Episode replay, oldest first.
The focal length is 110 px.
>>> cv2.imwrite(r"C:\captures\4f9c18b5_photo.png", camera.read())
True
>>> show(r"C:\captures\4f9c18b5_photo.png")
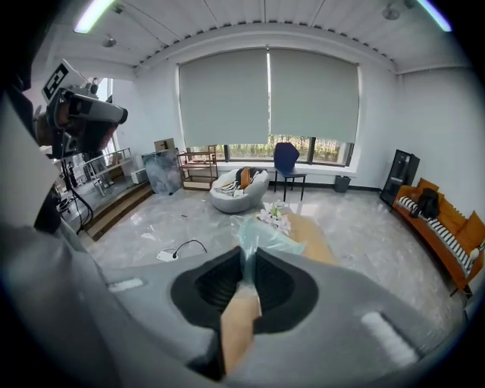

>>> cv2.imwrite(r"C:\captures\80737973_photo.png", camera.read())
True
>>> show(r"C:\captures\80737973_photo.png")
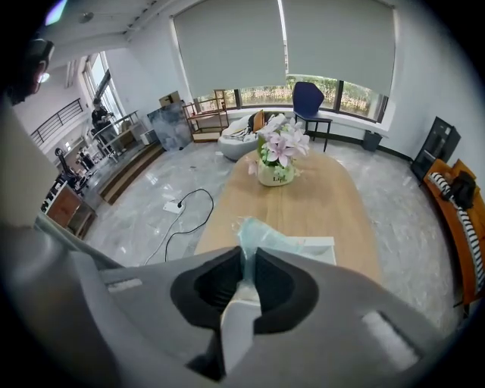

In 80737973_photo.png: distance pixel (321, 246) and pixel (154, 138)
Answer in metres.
Just about 3.19 m.
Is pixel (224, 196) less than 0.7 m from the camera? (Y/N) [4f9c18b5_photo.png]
N
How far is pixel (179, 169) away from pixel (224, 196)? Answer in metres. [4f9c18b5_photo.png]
About 1.39 m, straight-line.
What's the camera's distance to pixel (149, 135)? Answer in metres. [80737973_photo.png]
Approximately 1.95 m.
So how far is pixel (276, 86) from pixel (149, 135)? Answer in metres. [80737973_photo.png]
Straight line: 2.74 m.
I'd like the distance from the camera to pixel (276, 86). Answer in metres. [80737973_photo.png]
Roughly 1.49 m.
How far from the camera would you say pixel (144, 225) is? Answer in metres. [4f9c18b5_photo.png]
Estimated at 1.25 m.
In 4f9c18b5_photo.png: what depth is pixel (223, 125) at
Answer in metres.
Looks like 1.99 m.
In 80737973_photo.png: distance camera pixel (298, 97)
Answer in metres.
The depth is 1.18 m.
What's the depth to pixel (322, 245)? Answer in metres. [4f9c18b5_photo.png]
The camera is 0.51 m from pixel (322, 245).
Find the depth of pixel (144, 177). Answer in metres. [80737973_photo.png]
Around 1.49 m.
